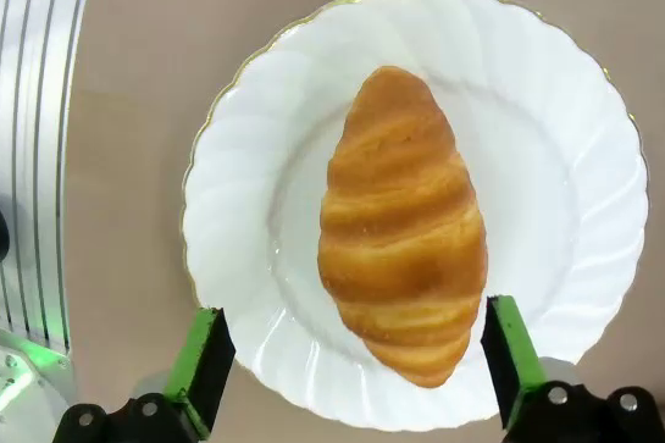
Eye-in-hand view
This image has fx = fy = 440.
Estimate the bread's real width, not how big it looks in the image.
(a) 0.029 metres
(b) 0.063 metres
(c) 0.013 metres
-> b
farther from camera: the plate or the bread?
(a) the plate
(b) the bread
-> a
